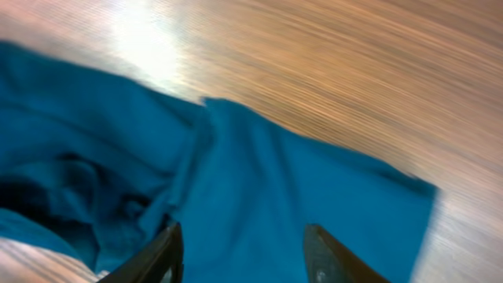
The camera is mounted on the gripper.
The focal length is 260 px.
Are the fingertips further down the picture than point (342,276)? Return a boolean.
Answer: False.
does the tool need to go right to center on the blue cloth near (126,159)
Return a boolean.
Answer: False
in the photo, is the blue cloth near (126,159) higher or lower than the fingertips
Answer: Higher.
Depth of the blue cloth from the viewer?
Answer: Around 0.237 m.
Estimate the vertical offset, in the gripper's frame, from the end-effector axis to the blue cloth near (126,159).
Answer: 0.043 m down.
